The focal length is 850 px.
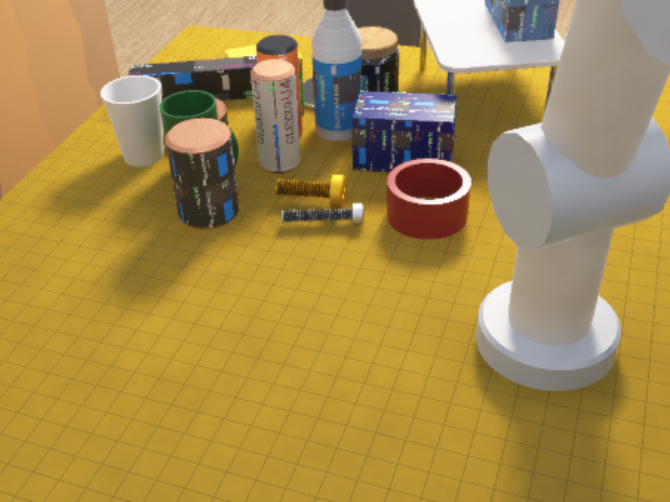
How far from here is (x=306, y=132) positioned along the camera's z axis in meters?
1.159

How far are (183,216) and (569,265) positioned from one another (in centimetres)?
46.3

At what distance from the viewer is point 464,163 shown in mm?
1084

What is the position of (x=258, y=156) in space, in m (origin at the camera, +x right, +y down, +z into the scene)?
(-0.098, -0.121, 1.086)

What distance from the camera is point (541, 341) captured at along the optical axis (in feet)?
2.544

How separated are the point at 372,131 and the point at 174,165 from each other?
250mm

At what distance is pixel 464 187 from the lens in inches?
37.66

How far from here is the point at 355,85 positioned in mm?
1099

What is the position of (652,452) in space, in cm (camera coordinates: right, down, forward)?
(26.5, 16.9, 72.2)

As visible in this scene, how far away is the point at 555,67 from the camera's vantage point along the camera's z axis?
3.571 ft

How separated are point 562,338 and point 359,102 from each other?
1.407 feet

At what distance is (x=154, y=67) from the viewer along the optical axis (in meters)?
1.223

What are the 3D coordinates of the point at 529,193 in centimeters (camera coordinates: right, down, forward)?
(15.2, -4.5, 67.7)

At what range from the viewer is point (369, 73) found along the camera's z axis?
1.134 metres

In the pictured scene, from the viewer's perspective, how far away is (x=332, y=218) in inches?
38.54
